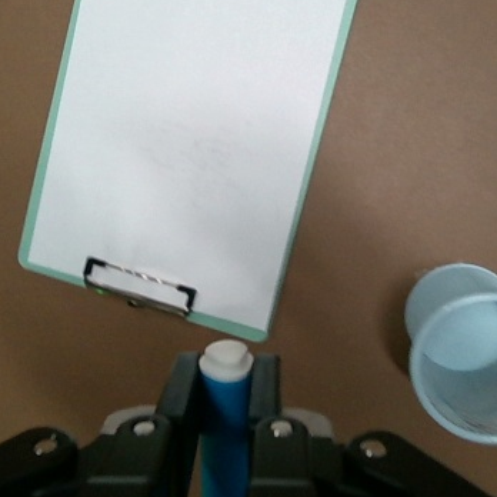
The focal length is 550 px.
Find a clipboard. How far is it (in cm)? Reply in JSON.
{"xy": [210, 26], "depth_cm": 43.2}
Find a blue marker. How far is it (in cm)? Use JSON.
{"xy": [226, 362], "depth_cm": 14.1}
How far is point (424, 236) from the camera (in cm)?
41.3
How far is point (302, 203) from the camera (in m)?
0.427
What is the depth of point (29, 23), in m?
0.459
